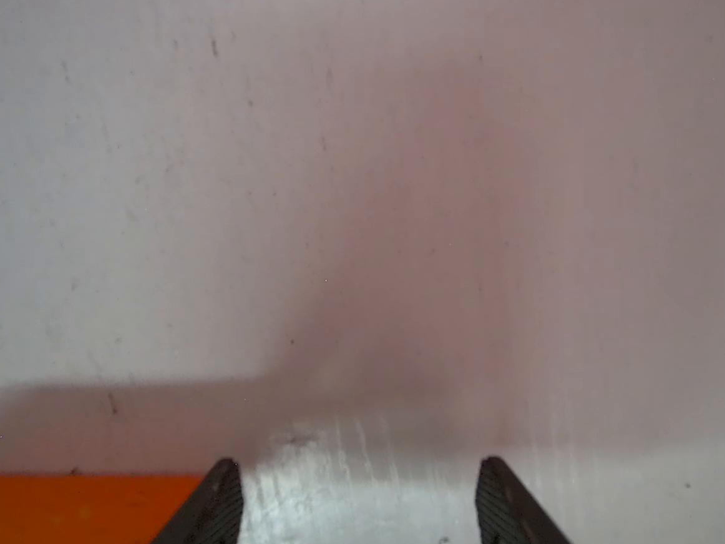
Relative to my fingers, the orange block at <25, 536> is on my left.
